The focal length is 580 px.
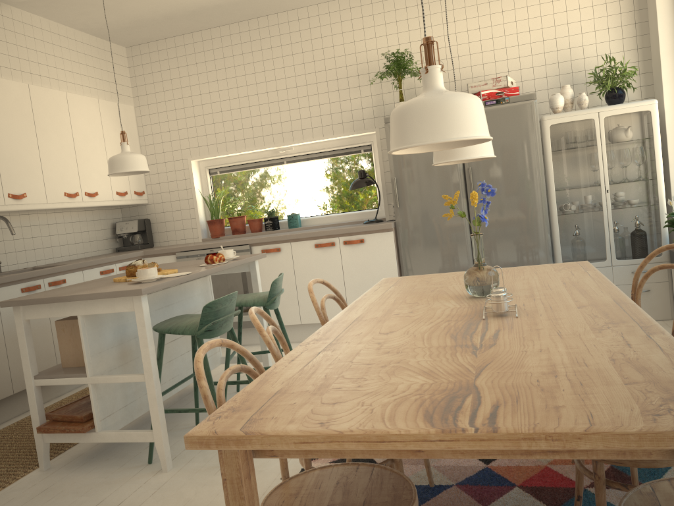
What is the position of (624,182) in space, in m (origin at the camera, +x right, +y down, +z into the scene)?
(2.08, -0.48, 4.22)

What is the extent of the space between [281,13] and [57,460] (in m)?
4.02

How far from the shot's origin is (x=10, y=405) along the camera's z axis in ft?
12.5

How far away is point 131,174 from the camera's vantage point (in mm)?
3392

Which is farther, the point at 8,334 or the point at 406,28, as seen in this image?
the point at 406,28

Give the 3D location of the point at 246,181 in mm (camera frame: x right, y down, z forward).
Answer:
(-884, -655, 5700)

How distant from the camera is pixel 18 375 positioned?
3.83m

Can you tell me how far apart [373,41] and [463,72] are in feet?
2.72

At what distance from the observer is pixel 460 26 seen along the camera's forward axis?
4.84 meters

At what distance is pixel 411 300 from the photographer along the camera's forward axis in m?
2.07

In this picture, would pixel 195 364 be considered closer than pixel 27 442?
Yes

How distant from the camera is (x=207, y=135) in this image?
18.3ft

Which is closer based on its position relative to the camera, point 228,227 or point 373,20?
point 373,20

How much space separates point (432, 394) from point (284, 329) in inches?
106

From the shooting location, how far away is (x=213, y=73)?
18.0 feet

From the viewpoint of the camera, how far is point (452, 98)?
119 centimetres

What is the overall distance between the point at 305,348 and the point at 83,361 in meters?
1.84

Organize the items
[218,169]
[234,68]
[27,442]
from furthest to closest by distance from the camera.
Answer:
[218,169] → [234,68] → [27,442]

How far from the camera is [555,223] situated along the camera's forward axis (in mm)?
4375

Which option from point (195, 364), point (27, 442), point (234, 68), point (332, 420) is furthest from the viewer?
point (234, 68)

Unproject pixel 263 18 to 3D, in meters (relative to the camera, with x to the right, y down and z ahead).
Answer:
(-0.67, -2.08, 5.30)

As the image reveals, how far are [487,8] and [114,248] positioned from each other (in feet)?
13.3

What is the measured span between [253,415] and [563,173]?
383 centimetres
